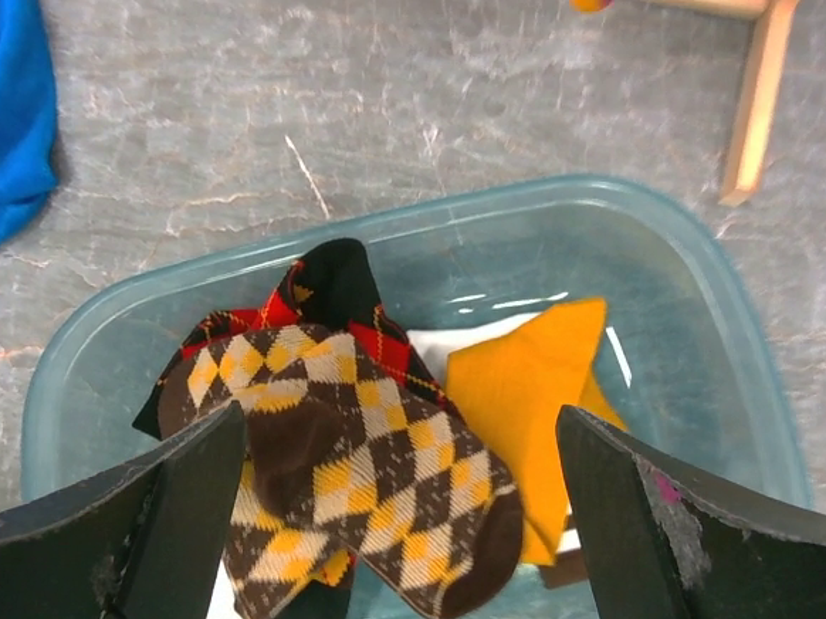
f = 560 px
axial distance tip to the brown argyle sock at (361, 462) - 0.03 metres.
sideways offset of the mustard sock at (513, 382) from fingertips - Right by 0.06 metres.
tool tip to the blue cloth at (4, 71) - 0.41 metres.
